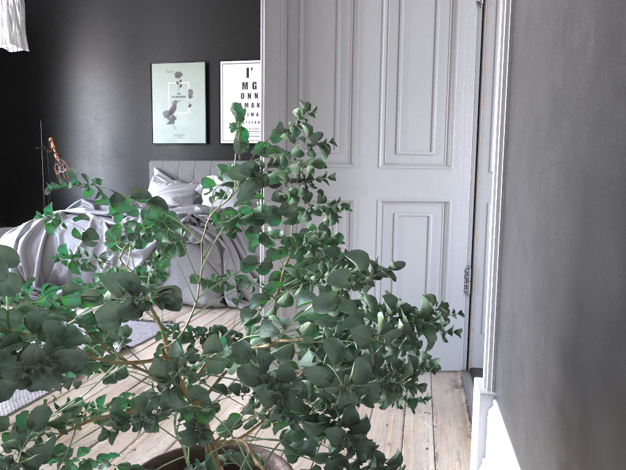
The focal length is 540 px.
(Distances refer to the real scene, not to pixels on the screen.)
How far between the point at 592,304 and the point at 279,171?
1.71 feet

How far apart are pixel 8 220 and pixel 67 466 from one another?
313 inches

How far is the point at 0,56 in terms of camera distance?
7.72 m

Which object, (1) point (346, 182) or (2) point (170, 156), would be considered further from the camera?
(2) point (170, 156)

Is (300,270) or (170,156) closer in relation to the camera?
(300,270)

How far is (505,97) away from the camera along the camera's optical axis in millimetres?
1580

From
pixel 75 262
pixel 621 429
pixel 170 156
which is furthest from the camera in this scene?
pixel 170 156

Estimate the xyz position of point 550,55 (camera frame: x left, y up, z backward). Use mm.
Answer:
(-471, 376, -1075)

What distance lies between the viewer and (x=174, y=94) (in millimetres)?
7238

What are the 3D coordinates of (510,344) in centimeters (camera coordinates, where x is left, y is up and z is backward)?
(-52, -26, -141)

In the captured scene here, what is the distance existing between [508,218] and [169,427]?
1.52m

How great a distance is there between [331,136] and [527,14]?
145cm

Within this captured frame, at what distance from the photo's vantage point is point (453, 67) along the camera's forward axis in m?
2.70

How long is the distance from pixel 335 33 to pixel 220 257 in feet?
7.78

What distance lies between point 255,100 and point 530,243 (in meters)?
6.25

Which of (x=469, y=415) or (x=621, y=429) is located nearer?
(x=621, y=429)

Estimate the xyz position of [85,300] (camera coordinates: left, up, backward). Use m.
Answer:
(0.40, -0.10, -0.94)

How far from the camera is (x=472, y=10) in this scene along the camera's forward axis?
2.67 meters

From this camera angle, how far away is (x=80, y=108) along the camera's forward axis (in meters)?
7.58

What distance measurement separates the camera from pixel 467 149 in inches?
108

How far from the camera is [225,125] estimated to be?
7.14m

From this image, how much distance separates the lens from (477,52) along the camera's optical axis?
273 centimetres

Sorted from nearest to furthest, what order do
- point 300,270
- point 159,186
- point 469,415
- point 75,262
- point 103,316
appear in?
point 103,316
point 300,270
point 75,262
point 469,415
point 159,186
